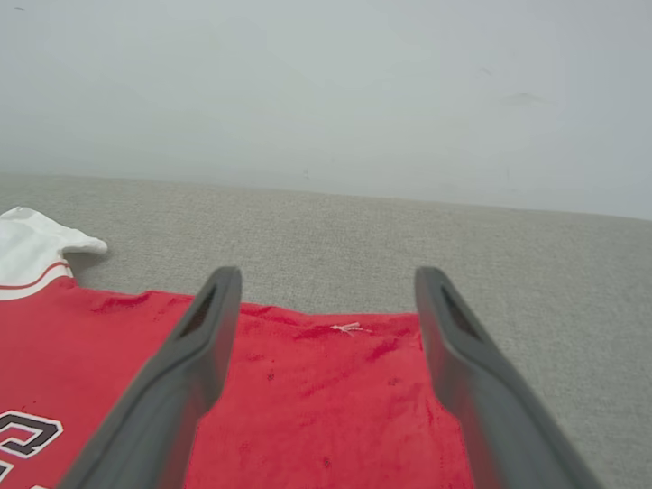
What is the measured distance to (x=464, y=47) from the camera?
51.2 cm

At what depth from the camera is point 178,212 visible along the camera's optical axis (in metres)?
0.433

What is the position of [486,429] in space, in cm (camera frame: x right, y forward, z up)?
(2.6, 7.0, -3.0)

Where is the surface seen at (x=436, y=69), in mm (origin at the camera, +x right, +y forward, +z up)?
(133, 531, 209)

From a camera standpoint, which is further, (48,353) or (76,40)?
(76,40)

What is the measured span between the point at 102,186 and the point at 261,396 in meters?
0.360

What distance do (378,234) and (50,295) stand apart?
267 mm

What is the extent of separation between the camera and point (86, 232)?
1.294 ft

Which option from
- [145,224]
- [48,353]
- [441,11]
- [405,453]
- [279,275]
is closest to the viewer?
[405,453]

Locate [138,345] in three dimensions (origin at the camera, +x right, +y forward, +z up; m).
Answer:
(-0.121, 0.279, -0.064)

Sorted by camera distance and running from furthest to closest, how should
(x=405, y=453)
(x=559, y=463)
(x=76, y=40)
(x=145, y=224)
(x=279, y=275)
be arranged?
(x=76, y=40), (x=145, y=224), (x=279, y=275), (x=405, y=453), (x=559, y=463)

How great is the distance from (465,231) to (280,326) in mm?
210

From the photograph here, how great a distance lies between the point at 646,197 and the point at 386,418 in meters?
0.537

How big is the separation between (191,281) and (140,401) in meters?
0.280

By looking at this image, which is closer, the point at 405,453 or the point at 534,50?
the point at 405,453

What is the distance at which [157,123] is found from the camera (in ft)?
2.044

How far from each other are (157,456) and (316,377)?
0.205m

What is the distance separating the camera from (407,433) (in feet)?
0.774

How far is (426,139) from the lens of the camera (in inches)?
22.83

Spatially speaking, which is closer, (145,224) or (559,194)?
(145,224)

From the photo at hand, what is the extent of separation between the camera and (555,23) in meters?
0.484

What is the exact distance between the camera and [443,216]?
0.433 meters

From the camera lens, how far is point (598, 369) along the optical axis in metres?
0.276
